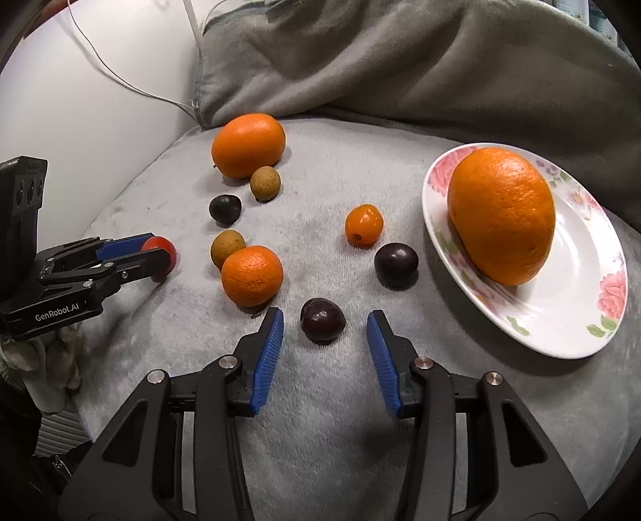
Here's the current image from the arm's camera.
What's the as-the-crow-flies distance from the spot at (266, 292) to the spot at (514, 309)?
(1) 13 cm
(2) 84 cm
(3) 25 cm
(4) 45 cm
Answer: 1
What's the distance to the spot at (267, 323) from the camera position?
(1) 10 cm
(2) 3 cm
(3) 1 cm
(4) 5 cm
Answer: 1
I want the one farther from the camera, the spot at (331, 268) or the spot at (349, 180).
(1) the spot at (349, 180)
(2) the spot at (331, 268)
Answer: 1
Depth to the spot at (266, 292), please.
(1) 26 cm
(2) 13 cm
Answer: 2
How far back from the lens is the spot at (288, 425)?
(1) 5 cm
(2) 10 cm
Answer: 2
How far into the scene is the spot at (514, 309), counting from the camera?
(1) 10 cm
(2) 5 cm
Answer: 1
